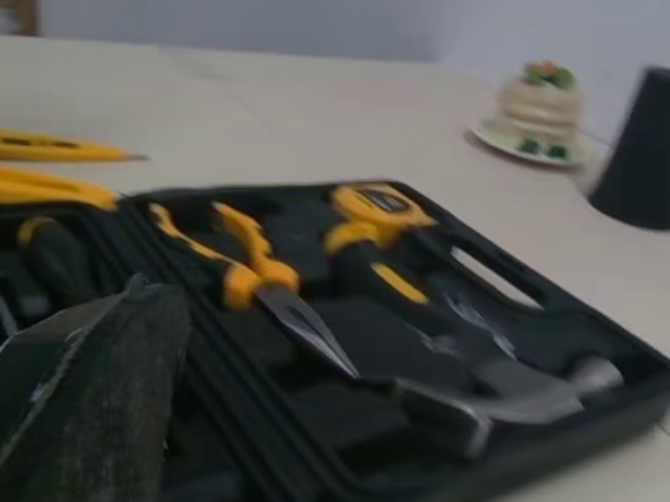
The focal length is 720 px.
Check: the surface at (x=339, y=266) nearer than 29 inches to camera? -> yes
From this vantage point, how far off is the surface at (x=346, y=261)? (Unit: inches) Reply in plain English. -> The distance from the camera to the surface at (x=346, y=261) is 13.9 inches.
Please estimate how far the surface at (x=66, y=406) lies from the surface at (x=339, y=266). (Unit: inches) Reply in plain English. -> The actual distance between the surface at (x=66, y=406) and the surface at (x=339, y=266) is close to 11.3 inches.
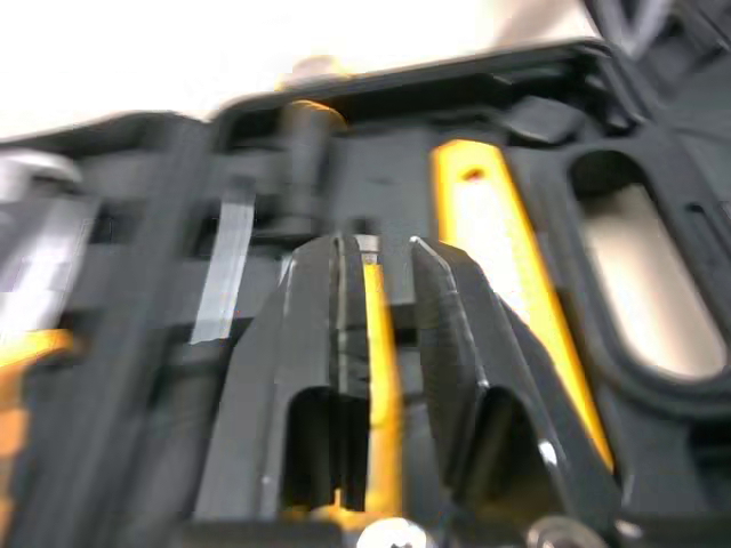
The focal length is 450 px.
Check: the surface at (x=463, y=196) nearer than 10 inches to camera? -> yes
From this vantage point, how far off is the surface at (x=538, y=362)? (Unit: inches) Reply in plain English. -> The distance from the camera to the surface at (x=538, y=362) is 2.5 inches.
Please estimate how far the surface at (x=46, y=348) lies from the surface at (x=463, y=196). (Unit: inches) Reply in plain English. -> The actual distance between the surface at (x=46, y=348) and the surface at (x=463, y=196) is close to 6.4 inches.
